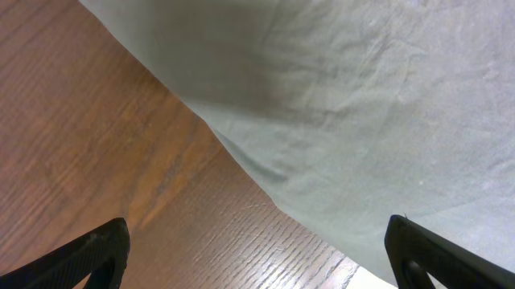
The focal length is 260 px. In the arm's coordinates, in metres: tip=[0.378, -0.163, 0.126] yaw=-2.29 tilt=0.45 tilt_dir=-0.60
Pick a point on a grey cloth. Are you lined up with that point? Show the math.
Grey cloth: pixel (349, 93)
Going straight down, the gripper lands at: (263, 191)
Offset right in the image ≈ 0.061 m
Offset up in the image ≈ 0.072 m
Image right, in the arm's axes = (cos(yaw), sin(yaw)) = (cos(-2.29), sin(-2.29)) = (-0.659, -0.752)
Image up, in the arm's axes = (-sin(yaw), cos(yaw)) = (0.752, -0.659)
Move = offset right × image right + offset up × image up = 0.061 × (-0.659, -0.752) + 0.072 × (0.752, -0.659) = (0.014, -0.093) m
Target = tip + move = (0.378, -0.163) + (0.014, -0.093) = (0.392, -0.256) m
Distance to move = √(0.014² + (-0.093)²) = 0.094 m
Lined up (within 0.02 m)? 0.094 ≥ 0.02, so no
